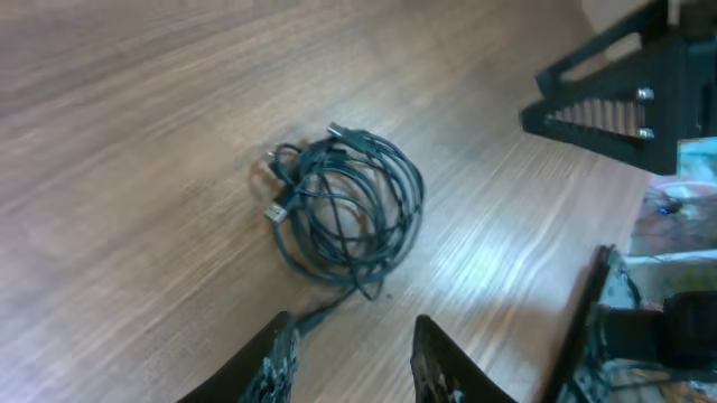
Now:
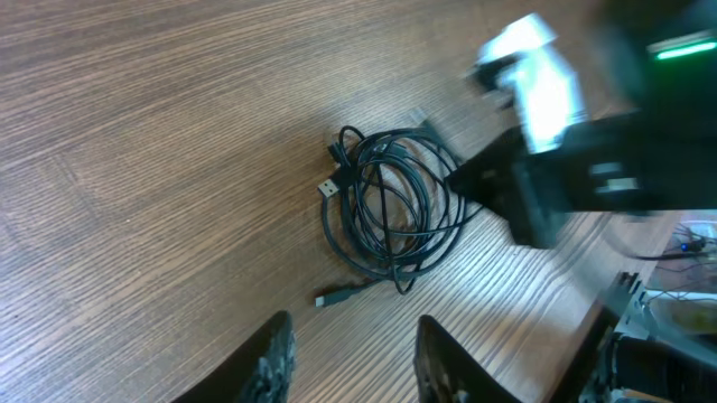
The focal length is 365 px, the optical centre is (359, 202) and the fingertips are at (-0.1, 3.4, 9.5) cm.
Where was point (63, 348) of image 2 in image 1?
out of view
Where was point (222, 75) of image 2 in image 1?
[168, 115]
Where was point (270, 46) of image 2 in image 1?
[215, 79]
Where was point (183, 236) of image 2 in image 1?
[149, 280]
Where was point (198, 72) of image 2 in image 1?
[145, 114]
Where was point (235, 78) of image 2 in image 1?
[183, 116]
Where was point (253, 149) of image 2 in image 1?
[211, 182]
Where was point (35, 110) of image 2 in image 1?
out of view
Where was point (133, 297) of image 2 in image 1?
[104, 349]
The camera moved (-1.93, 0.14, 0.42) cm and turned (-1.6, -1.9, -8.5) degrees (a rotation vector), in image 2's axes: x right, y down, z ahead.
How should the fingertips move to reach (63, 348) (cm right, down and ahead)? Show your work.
In image 1: out of view, so can't triangulate
Depth ≈ 20.1 cm
Right of the camera ≈ -16.6 cm
Down from the camera ≈ 8.2 cm
From the fingertips = (right, down, depth) - fingertips = (-16.6, 8.2, 20.1) - (-0.1, 3.4, 9.5) = (-16.5, 4.8, 10.6) cm
Between the fingers? no
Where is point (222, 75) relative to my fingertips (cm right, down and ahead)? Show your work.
In image 1: (168, 115)
Lens distortion: small
Without the rotation = (168, 115) rotated by (1.6, 1.9, 8.5) degrees = (197, 79)
Parallax in x = 197 - 222 = -25 px
Pixels from centre = 197 - 359 = -162 px
Depth = (focal length × move right - pixels from centre × move ahead) / parallax = (365 × (-1.93) - (-162) × 0.42) / (-25) = (-704.45 - (-68.04)) / (-25) = -636.41 / (-25) = 25.5 cm
Right of the camera = (x - centre x) × depth / focal length = (222 - 359) × 25.5 / 365 = -9.6 cm
Down from the camera = (y - centre y) × depth / focal length = (75 - 202) × 25.5 / 365 = -8.9 cm
From the fingertips = (right, down, depth) - fingertips = (-9.6, -8.9, 25.5) - (-0.1, 3.4, 9.5) = (-9.5, -12.3, 16.0) cm
Between the fingers? no
